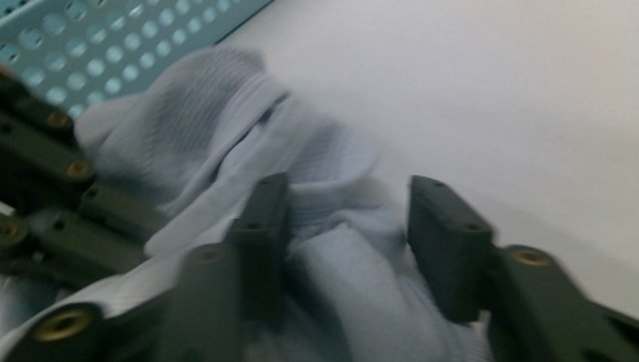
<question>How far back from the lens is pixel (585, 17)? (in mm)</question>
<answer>Pixel (585, 17) sits about 174 millimeters away.</answer>
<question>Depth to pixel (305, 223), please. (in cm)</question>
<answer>11.8 centimeters from the camera.</answer>
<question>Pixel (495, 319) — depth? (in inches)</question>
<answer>It's roughly 2.8 inches from the lens.</answer>
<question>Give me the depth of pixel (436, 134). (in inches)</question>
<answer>It's roughly 6.2 inches from the lens.</answer>
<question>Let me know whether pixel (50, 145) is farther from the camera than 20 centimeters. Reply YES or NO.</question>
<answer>NO</answer>
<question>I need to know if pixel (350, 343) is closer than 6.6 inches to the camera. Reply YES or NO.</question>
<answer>YES</answer>
